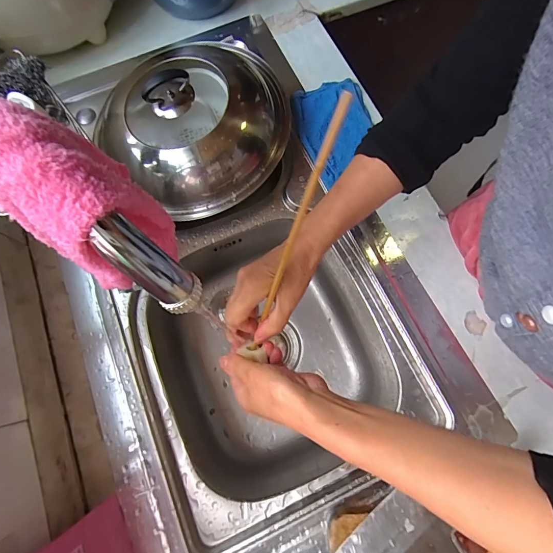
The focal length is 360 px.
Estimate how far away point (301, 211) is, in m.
0.349
